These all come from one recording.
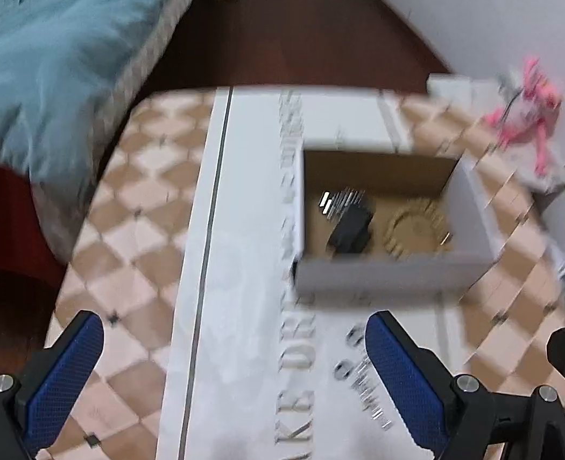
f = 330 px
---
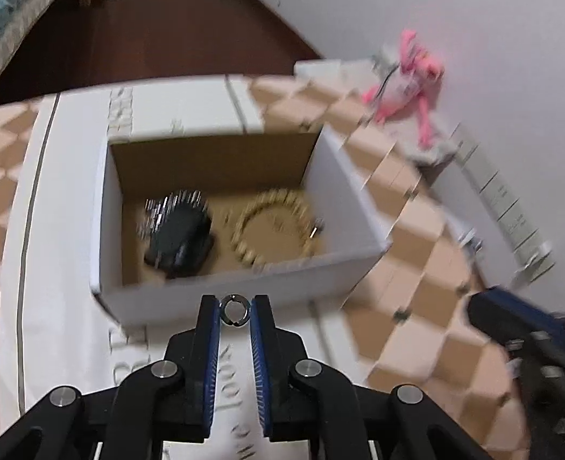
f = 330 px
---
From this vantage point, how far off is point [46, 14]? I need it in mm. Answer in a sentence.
It's roughly 1424mm from the lens.

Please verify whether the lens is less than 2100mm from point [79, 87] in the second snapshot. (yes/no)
yes

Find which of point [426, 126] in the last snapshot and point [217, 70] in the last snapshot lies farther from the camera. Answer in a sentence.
Point [217, 70] in the last snapshot is further.

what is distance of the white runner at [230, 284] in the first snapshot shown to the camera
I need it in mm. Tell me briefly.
Somewhere near 302mm.

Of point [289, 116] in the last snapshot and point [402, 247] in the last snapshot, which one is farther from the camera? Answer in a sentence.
Point [289, 116] in the last snapshot is further away.

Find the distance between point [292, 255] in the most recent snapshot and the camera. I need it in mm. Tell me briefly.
Estimated at 273mm.

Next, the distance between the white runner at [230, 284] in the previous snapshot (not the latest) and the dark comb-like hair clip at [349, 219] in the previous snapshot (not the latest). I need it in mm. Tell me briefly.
roughly 122mm

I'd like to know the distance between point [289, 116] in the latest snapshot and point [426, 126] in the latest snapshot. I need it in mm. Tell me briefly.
Roughly 612mm.

